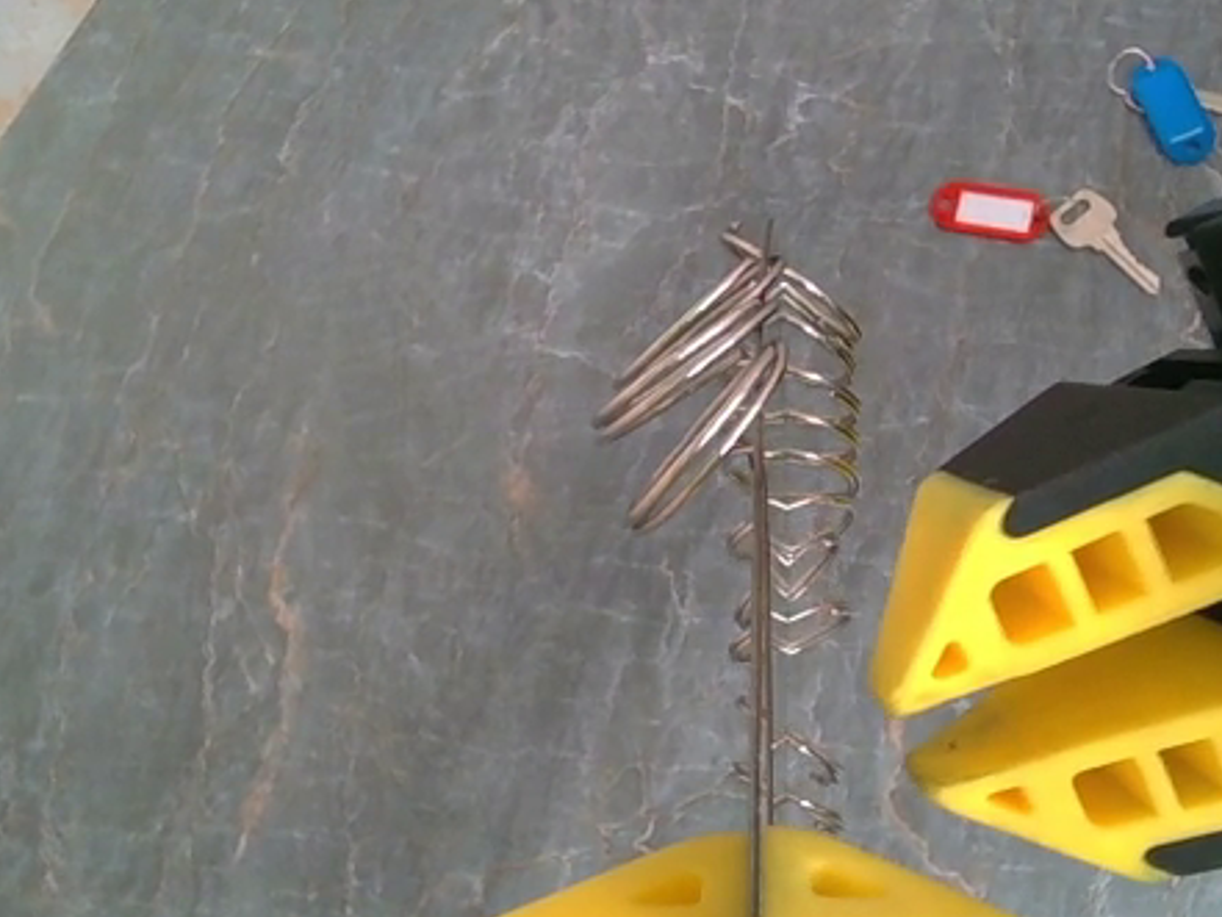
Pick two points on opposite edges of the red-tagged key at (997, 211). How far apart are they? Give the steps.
Physical size ≈ 4.8 cm
Edges: (932, 201), (1047, 220)
Size in pixels = √((1047 - 932)² + (220 - 201)²) = 117 px
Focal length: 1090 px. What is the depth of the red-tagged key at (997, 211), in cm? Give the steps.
Distance = focal length × physical size / size in pixels = 1090 × 4.8 / 117 = 44.7 cm
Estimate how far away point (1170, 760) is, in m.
0.163
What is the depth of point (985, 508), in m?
0.154
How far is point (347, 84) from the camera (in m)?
0.523
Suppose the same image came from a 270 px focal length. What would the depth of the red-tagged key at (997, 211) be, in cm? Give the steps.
Distance = focal length × physical size / size in pixels = 270 × 4.8 / 117 = 11.1 cm
